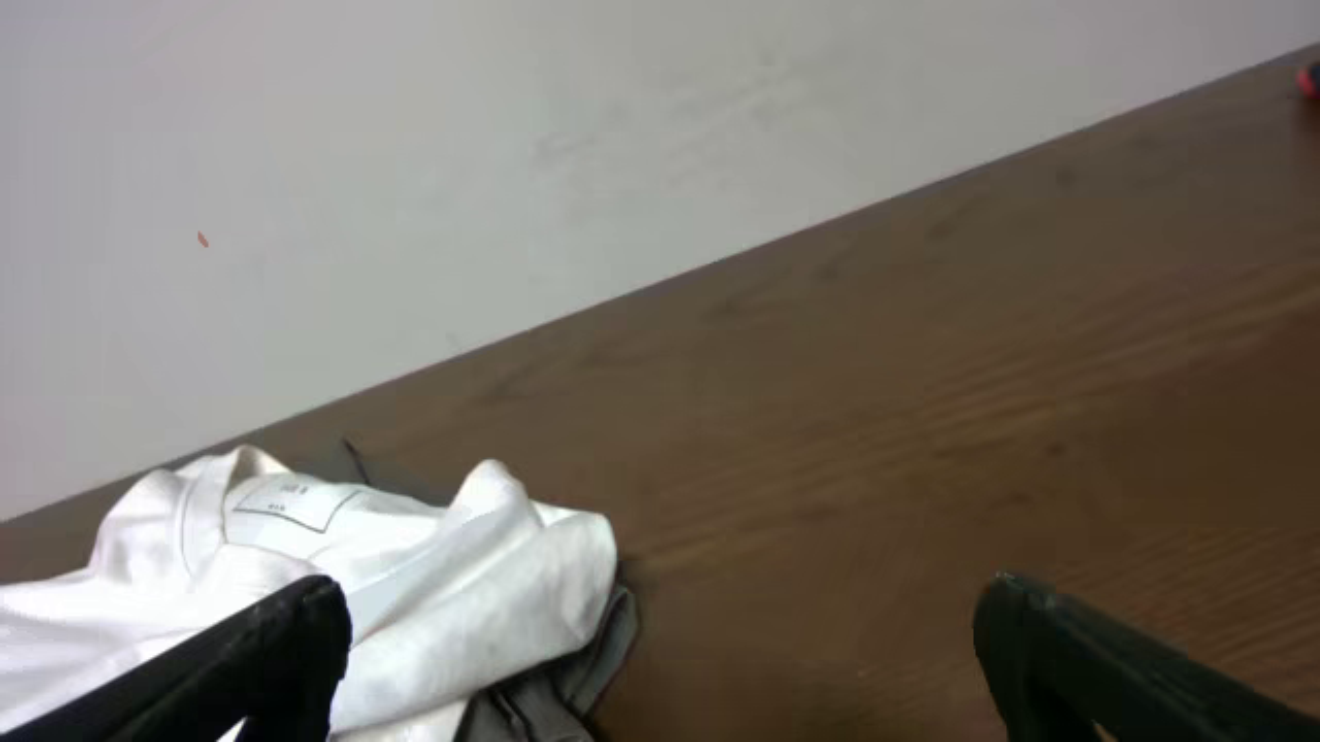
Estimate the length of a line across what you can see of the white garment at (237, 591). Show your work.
True size ≈ 23.4 cm
Opposite edges: (17, 585), (603, 602)
Apparent size = √((603 − 17)² + (602 − 585)²) = 586 px
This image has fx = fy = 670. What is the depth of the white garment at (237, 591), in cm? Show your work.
Distance from the camera = focal length × true size / apparent size = 670 × 23.4 / 586 = 26.8 cm
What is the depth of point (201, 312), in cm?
55.8
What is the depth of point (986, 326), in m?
0.429
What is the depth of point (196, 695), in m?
0.065
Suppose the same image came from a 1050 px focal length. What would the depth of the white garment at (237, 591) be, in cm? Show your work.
Distance from the camera = focal length × true size / apparent size = 1050 × 23.4 / 586 = 41.9 cm
